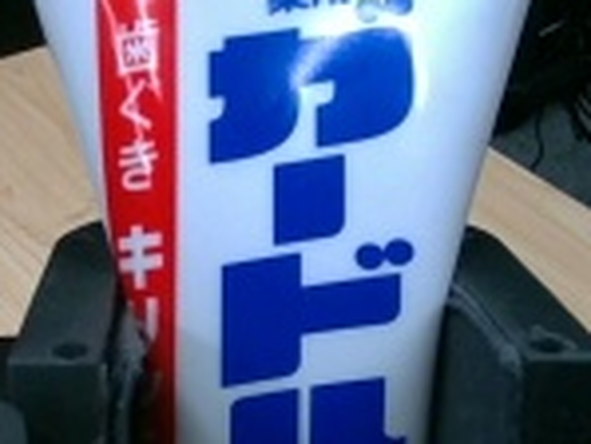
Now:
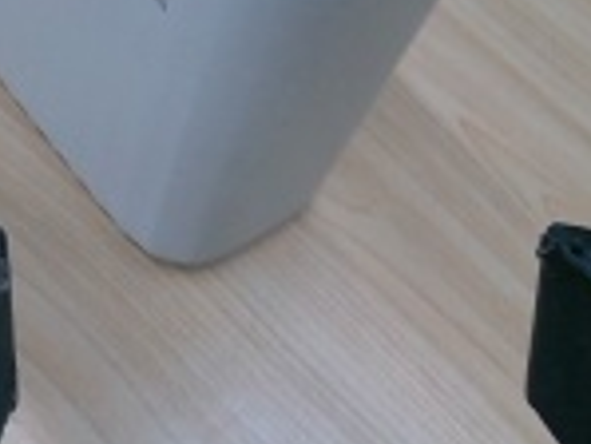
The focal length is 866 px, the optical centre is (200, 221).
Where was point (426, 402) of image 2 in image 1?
out of view
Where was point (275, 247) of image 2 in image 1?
out of view
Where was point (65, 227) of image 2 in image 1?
out of view
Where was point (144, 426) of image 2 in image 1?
out of view
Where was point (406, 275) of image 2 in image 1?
out of view
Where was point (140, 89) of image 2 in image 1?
out of view
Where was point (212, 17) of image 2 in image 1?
out of view
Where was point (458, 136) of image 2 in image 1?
out of view
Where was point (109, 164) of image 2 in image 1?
out of view
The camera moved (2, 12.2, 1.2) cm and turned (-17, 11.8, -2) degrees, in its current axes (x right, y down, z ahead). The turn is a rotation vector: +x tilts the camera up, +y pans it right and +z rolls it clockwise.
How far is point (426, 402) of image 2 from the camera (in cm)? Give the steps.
Match in image 1: out of view, so can't triangulate
Depth by eye ~ 24.2 cm
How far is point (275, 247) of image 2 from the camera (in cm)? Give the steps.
Match in image 1: out of view, so can't triangulate
Depth by eye ~ 25.9 cm
